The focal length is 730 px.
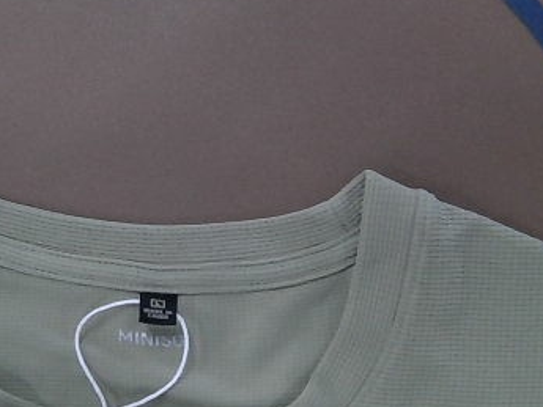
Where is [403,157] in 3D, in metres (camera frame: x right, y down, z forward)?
(0.049, -0.017, 0.283)

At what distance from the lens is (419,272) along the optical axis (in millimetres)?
278

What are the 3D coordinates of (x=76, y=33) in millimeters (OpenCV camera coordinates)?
(-76, -66, 284)

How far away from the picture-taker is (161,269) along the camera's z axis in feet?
0.90

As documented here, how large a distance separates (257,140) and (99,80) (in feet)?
0.21

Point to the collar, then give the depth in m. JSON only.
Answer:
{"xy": [156, 233], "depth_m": 0.277}

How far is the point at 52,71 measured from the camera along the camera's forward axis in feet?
0.93

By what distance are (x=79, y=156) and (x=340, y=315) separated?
0.386 feet

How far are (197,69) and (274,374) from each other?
12.1cm

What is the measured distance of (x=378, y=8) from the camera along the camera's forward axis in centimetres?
28.7

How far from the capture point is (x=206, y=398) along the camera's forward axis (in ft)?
0.90

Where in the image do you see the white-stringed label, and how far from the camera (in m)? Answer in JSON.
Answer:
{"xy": [134, 368], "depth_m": 0.273}

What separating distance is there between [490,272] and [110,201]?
145mm

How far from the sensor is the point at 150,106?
0.28 metres

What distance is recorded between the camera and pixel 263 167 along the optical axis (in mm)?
281

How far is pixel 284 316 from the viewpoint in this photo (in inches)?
10.92
